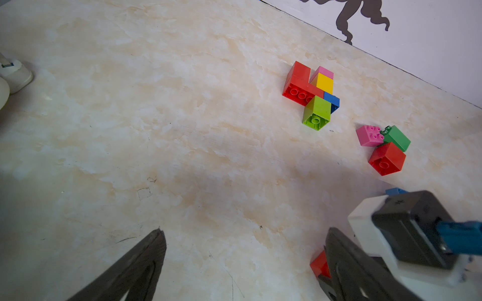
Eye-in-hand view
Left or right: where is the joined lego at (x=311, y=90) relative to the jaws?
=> right
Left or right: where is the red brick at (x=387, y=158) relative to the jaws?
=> right
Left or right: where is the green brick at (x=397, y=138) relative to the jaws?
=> right
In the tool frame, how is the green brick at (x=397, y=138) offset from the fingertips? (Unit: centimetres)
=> 27.4 centimetres right, 3.9 centimetres down and 20.9 centimetres forward
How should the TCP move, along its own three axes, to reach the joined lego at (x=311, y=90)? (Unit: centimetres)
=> 11.8 centimetres right, 3.4 centimetres up and 23.4 centimetres forward
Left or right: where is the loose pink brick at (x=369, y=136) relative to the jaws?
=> right
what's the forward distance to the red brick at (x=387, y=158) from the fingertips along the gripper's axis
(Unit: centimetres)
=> 17.7 centimetres
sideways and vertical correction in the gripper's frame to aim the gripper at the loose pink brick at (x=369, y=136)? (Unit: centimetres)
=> 22.6 centimetres right and 3.6 centimetres down
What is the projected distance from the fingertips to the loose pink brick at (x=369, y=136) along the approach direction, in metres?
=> 0.212 metres
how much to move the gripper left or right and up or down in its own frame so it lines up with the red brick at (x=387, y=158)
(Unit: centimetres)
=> 24.0 centimetres right and 5.9 centimetres down
